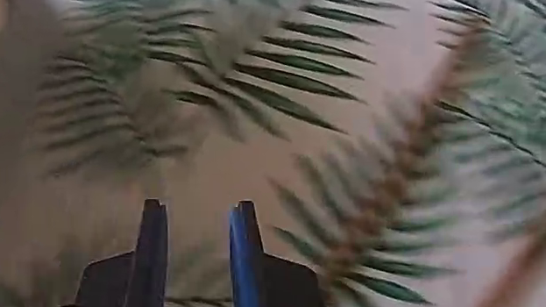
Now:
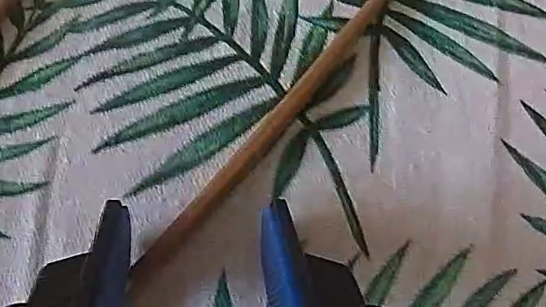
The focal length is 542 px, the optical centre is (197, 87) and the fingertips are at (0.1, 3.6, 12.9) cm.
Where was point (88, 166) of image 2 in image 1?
[487, 257]
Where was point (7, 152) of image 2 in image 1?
[425, 246]
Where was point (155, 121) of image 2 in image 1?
[521, 226]
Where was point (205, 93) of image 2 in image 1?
[545, 208]
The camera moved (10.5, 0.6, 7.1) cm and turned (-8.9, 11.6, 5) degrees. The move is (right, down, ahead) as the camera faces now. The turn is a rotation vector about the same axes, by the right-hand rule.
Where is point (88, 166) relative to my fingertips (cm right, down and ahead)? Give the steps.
Match in image 1: (487, 257)
Lens distortion: too large to triangulate
Depth by eye ~ 13.9 cm
Right of the camera = (x - centre x) * depth / focal length = (88 - 197) * 13.9 / 542 = -2.8 cm
Down from the camera = (y - centre y) * depth / focal length = (166 - 87) * 13.9 / 542 = 2.0 cm
Offset = (right, down, depth) - fingertips = (-2.8, 2.0, 13.9) - (0.1, 3.6, 12.9) = (-2.9, -1.6, 1.0) cm
Between the fingers? maybe
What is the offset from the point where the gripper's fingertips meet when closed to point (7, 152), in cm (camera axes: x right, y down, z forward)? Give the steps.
Match in image 1: (425, 246)
Lens distortion: too large to triangulate
Depth by eye ~ 14.2 cm
Right of the camera ~ -5.2 cm
Down from the camera ~ 1.8 cm
Offset = (right, down, depth) - fingertips = (-5.2, 1.8, 14.2) - (0.1, 3.6, 12.9) = (-5.3, -1.8, 1.3) cm
Between the fingers? no
